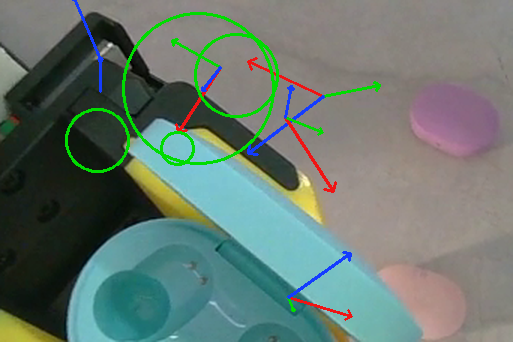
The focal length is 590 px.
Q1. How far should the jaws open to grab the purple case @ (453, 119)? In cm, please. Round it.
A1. Around 6cm

